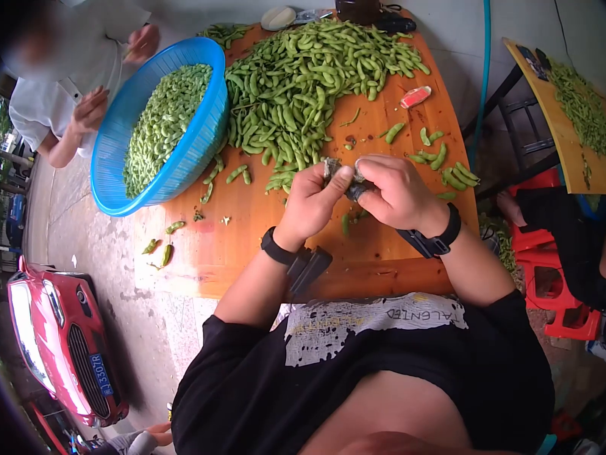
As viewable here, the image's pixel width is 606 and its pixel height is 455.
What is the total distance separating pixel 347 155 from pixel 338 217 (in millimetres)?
114

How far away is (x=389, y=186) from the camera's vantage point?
0.24 metres

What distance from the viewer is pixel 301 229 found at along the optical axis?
28.4 cm

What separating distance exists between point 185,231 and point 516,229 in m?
1.42

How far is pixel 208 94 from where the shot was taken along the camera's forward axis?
302mm

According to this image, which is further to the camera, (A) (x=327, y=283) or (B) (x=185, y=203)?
(B) (x=185, y=203)

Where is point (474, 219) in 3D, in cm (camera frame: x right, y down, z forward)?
(30.8, -1.4, 33.6)

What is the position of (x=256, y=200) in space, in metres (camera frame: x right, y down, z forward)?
(-0.088, -0.050, 0.432)

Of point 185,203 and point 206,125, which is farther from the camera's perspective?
point 185,203

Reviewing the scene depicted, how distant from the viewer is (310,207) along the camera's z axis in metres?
0.27

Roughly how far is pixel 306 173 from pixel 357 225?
150 millimetres

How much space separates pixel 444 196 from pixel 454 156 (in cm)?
8.7

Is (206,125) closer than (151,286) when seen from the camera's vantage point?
Yes

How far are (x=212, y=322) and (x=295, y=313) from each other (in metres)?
0.14

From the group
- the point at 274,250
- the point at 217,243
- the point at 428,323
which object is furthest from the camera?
the point at 217,243

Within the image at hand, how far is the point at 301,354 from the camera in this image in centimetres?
23.2

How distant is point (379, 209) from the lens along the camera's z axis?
0.25 metres

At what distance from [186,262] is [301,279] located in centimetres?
29.0

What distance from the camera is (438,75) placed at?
379mm

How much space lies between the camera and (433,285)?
34.4 cm

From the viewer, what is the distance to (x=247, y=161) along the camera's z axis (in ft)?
1.46

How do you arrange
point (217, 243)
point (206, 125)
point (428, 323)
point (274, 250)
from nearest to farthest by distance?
point (428, 323) → point (274, 250) → point (206, 125) → point (217, 243)

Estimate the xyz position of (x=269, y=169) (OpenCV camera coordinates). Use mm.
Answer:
(-65, -110, 432)
